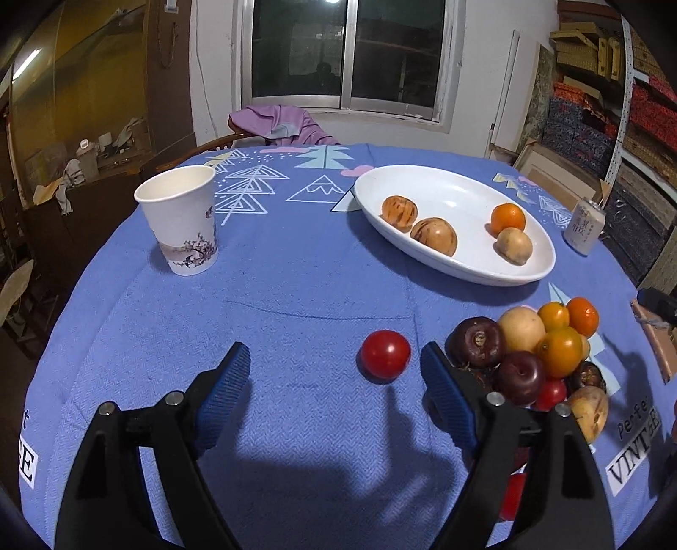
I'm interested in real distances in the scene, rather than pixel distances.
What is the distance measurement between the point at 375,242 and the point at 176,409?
0.231 m

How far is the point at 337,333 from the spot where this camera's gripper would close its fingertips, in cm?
4.9

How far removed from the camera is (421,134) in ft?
3.959

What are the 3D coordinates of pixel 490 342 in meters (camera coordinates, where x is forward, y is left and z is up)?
(0.152, -0.106, -0.044)

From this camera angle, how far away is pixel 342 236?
0.868 feet

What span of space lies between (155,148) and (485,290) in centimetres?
114.3

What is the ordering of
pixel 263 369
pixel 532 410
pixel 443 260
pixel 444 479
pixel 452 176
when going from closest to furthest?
1. pixel 532 410
2. pixel 444 479
3. pixel 263 369
4. pixel 443 260
5. pixel 452 176

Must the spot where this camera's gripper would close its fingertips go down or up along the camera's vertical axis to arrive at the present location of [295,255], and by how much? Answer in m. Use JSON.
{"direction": "up", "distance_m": 0.056}

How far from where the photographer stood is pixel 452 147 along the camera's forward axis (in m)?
1.251

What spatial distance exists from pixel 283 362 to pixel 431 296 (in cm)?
13.1

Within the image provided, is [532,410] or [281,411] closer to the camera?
[532,410]

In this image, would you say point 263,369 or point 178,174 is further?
point 178,174

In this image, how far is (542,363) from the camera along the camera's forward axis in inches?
4.95

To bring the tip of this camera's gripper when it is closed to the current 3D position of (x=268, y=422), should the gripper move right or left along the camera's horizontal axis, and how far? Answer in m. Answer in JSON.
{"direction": "left", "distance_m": 0.037}

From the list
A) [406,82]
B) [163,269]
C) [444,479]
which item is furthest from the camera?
[406,82]

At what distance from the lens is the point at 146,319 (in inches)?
6.57

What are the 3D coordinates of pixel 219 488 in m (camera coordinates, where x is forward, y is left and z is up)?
(0.094, 0.061, -0.112)

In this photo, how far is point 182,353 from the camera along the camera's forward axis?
0.153 meters

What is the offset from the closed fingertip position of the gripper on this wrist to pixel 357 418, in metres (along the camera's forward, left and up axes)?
(0.004, -0.014, -0.045)

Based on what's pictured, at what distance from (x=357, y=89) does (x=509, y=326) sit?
4.688 ft

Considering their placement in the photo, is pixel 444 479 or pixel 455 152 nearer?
pixel 444 479

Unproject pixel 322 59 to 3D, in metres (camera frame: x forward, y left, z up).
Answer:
(1.004, 0.063, 1.157)

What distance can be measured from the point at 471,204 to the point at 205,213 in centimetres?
34.7

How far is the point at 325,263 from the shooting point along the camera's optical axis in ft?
0.765

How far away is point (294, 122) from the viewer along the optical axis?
2.912 feet

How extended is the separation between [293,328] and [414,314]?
0.304 ft

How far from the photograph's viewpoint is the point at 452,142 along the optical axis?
1.233m
